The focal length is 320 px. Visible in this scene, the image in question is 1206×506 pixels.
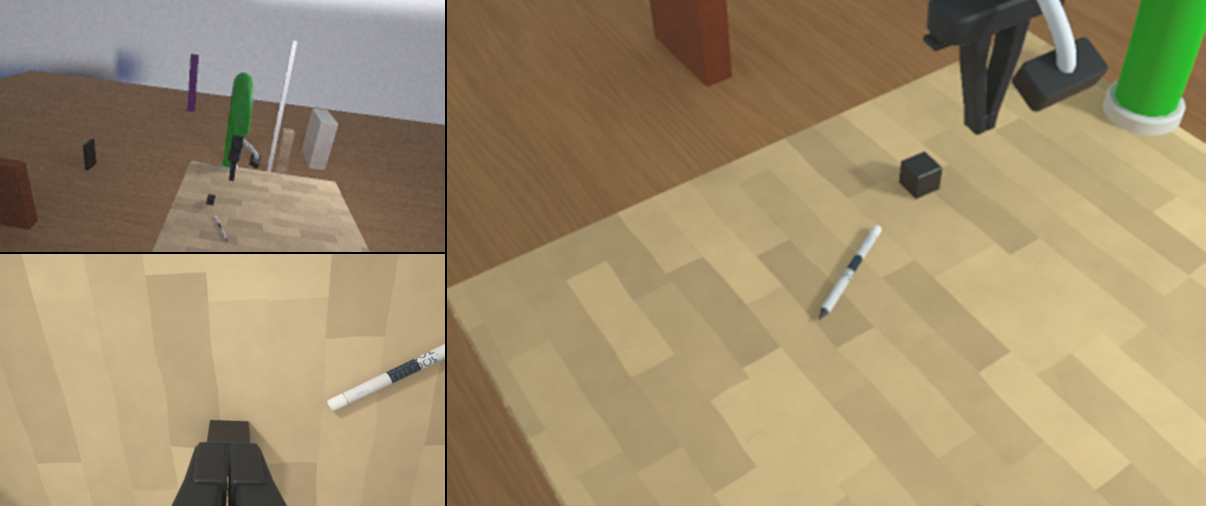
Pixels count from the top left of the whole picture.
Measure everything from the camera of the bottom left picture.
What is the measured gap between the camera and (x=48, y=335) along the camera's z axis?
9.26 inches

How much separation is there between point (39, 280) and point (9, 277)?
2.1 cm

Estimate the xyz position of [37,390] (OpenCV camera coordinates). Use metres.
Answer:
(-0.149, 0.008, 0.253)

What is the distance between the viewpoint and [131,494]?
292 millimetres

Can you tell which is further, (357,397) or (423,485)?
(423,485)

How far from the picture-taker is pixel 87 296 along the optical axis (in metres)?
0.223

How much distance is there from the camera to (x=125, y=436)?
0.268 m

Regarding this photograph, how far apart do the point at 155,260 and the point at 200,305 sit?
0.138ft

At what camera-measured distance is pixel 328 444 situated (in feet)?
0.863

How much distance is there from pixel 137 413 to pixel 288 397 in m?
0.122

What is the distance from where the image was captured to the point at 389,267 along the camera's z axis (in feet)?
0.683

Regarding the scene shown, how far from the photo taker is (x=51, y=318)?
23.0cm

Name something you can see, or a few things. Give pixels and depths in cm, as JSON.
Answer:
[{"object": "pen", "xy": [400, 372], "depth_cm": 22.7}]

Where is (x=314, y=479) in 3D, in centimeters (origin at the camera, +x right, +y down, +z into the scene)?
(8.1, 8.7, 27.7)

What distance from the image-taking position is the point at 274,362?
0.237 m

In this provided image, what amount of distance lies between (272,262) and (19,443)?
258 mm

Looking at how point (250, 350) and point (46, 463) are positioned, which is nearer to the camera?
point (250, 350)
